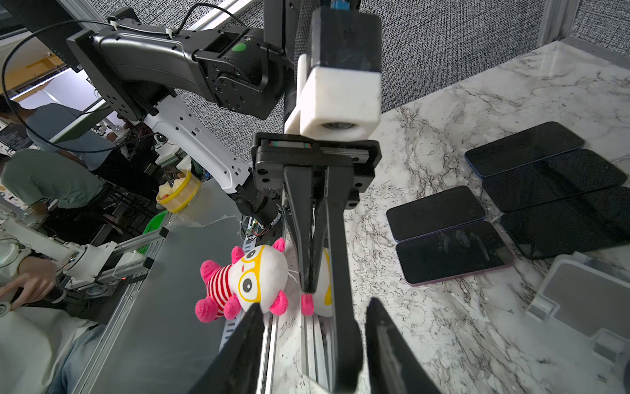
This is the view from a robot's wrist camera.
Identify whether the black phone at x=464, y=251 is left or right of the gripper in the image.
Right
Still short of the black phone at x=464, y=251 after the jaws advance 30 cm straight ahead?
No
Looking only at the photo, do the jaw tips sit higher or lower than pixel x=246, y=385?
Higher
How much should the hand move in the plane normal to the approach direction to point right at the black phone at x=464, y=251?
Right by 24.6 cm and down by 14.4 cm
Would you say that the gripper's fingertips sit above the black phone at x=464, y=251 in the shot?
No
